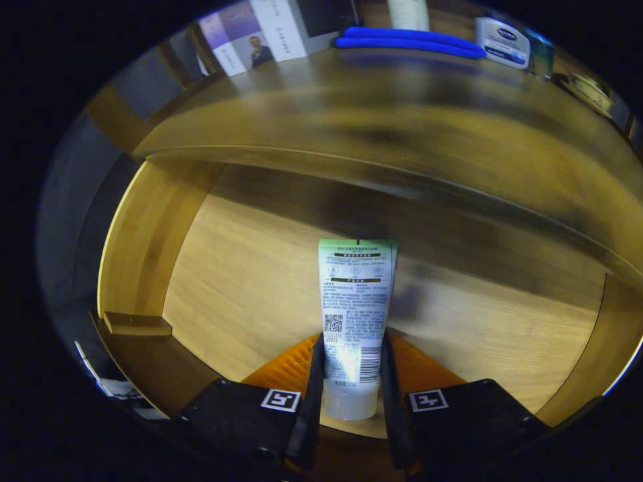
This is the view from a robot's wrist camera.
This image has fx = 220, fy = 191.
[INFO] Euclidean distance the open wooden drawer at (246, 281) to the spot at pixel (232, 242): 5.1 centimeters
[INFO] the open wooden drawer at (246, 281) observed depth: 20.0 centimeters
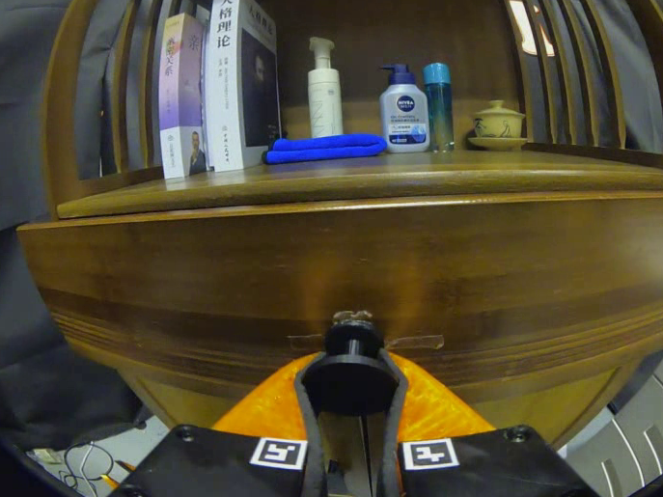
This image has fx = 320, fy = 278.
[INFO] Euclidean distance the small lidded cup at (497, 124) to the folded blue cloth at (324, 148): 23.3 centimeters
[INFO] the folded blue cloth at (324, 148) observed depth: 32.8 centimeters
